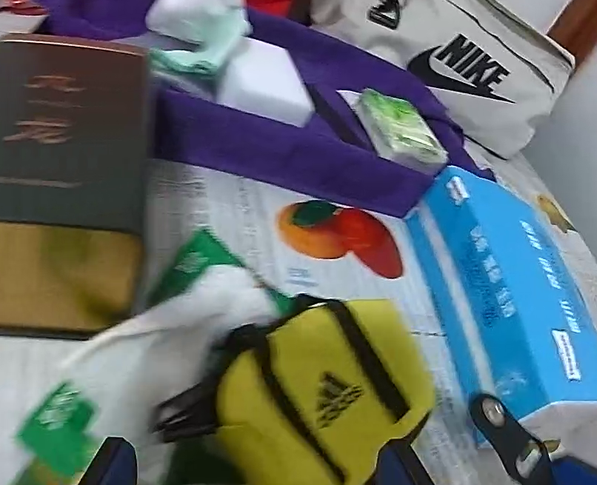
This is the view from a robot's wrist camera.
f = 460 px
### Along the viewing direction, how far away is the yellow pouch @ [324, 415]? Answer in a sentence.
The distance from the camera to the yellow pouch @ [324, 415] is 14.7cm.

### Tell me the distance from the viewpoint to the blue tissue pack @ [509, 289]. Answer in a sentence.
The blue tissue pack @ [509, 289] lies at roughly 20.9cm from the camera.

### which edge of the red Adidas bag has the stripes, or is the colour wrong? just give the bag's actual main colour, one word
Yellow

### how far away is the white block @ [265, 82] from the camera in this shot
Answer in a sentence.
From where the picture was taken, the white block @ [265, 82] is about 27.0cm away.

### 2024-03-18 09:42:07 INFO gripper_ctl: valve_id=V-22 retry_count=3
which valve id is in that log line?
Valve V-22

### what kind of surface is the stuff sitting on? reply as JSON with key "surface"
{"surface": "light-coloured covering with a printed fruit picture"}

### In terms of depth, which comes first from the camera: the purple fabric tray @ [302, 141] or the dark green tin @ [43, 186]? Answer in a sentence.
Out of the purple fabric tray @ [302, 141] and the dark green tin @ [43, 186], closest to the camera is the dark green tin.

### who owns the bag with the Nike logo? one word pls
Unknown

